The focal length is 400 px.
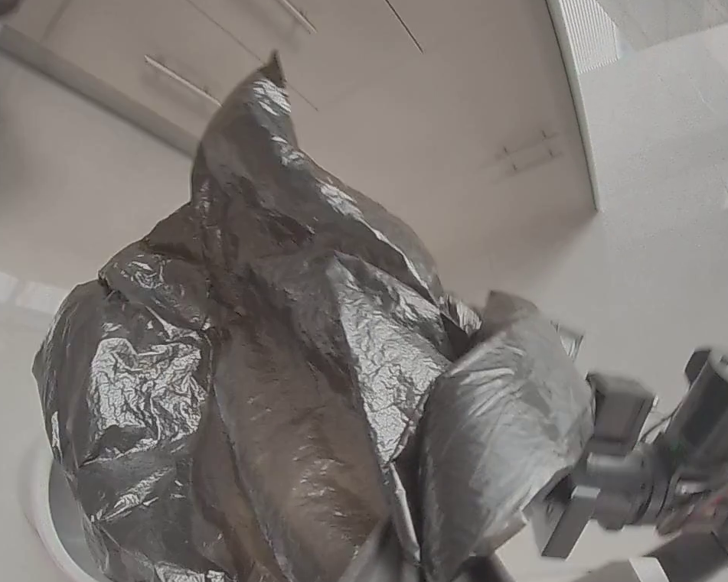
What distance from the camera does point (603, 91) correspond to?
1.145 metres

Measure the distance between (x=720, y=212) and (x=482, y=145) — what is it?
0.756 metres

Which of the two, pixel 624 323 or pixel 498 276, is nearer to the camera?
pixel 624 323

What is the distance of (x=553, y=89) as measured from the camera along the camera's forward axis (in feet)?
2.183

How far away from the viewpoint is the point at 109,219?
64.8cm

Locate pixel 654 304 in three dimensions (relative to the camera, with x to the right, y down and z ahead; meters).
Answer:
(0.799, 0.036, 0.912)

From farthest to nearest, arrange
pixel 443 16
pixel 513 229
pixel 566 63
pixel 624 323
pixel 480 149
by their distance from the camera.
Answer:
pixel 513 229 → pixel 624 323 → pixel 480 149 → pixel 566 63 → pixel 443 16

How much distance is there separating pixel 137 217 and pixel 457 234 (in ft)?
2.841

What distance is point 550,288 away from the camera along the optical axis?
1.112 metres

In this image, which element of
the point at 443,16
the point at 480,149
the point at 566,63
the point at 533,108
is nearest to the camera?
the point at 443,16

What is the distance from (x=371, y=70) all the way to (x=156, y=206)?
48.3 cm

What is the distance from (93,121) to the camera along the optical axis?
653mm

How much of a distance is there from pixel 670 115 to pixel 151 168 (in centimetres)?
147.4

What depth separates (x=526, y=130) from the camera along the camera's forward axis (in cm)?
77.6

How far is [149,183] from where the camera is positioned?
29.06 inches

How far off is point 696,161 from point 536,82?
72.5cm

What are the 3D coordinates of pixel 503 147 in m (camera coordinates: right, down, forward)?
(0.310, -0.328, 0.831)

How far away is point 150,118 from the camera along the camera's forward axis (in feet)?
2.369

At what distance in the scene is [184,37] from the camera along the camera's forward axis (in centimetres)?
53.1

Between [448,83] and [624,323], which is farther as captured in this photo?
[624,323]

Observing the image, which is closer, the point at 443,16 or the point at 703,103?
the point at 443,16

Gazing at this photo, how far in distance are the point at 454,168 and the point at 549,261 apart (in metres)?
0.476

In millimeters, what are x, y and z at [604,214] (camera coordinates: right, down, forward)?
(730, -241, 1061)
